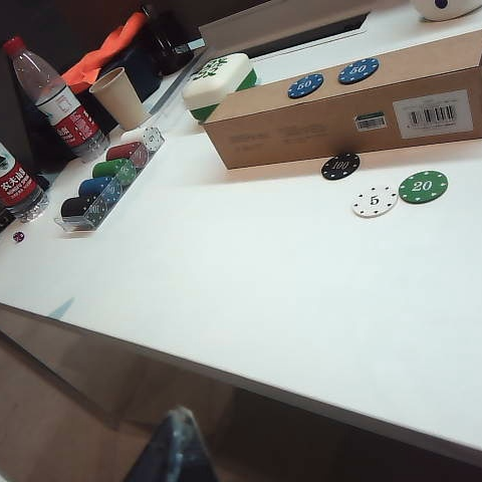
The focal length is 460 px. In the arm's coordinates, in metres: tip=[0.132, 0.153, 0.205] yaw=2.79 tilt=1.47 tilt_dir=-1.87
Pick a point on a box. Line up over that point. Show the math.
Box: pixel (356, 100)
Going straight down, the gripper lands: below the image
Offset right in the image: about 0.078 m
Offset up in the image: about 0.364 m
Image right, in the arm's axes = (cos(yaw), sin(yaw)) = (cos(2.79), sin(2.79)) = (-0.939, 0.344)
Image up, in the arm's axes = (-sin(yaw), cos(yaw)) = (-0.344, -0.939)
Move = offset right * image right + offset up * image up = 0.078 * (-0.939, 0.344) + 0.364 * (-0.344, -0.939) = (-0.198, -0.315) m
Goal = tip + move = (0.132, 0.153) + (-0.198, -0.315) = (-0.066, -0.162) m
Distance to move = sqrt((-0.198)^2 + (-0.315)^2) = 0.372 m
Already lined up (within 0.02 m)? 0.372 >= 0.02, so no
